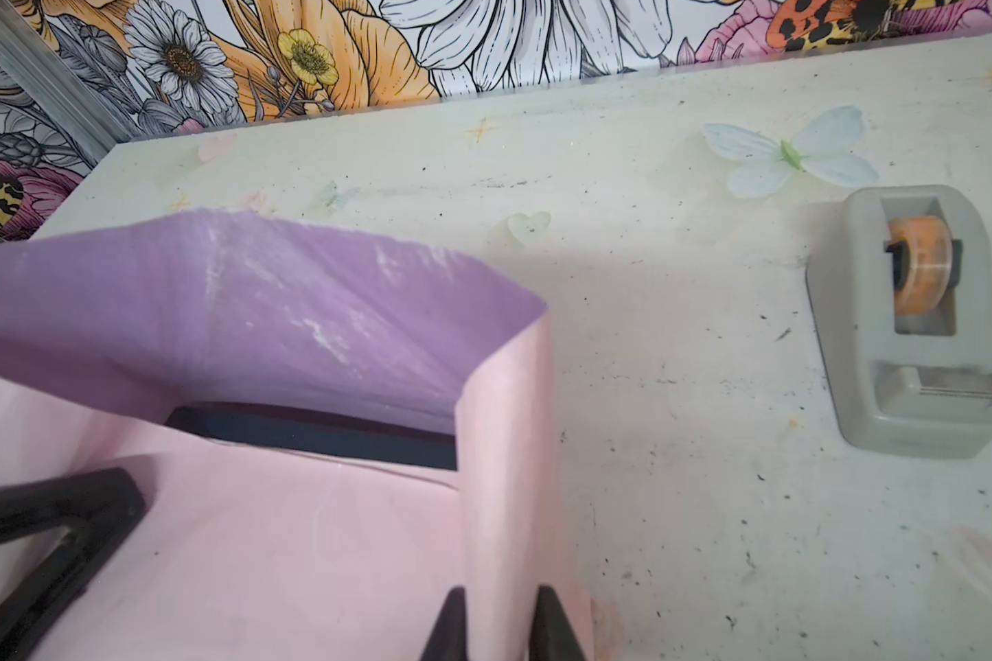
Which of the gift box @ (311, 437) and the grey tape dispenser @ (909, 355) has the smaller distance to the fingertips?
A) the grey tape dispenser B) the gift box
B
